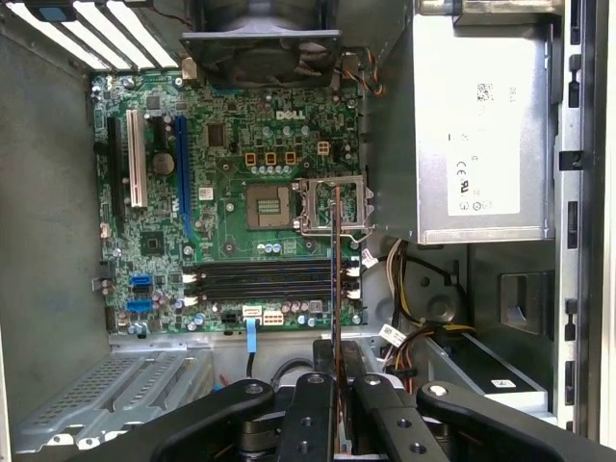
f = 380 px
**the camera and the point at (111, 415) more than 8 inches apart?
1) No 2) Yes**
2

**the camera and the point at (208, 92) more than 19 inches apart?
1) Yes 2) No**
2

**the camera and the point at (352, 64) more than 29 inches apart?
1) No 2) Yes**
1

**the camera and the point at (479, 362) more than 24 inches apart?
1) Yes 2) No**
2

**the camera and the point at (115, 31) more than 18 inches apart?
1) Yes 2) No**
2

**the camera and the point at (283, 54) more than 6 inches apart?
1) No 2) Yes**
2

